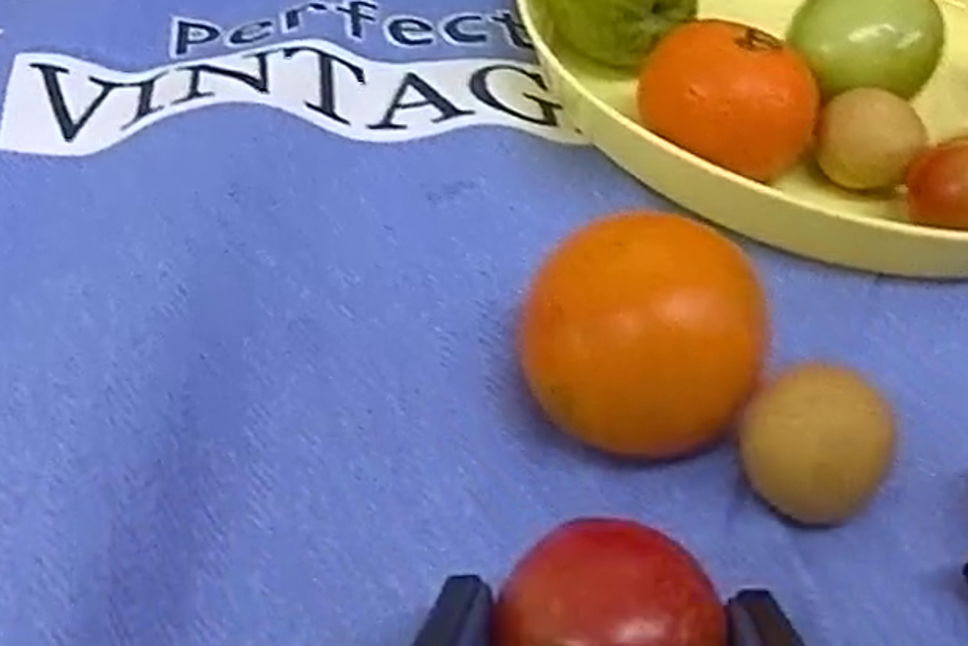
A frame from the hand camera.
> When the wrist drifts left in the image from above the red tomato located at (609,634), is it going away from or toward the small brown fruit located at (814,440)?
Away from.
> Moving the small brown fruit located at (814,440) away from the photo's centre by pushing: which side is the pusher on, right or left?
Left.
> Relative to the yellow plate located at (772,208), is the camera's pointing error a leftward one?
Yes.
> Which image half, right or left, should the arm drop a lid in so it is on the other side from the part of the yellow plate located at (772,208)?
Left.
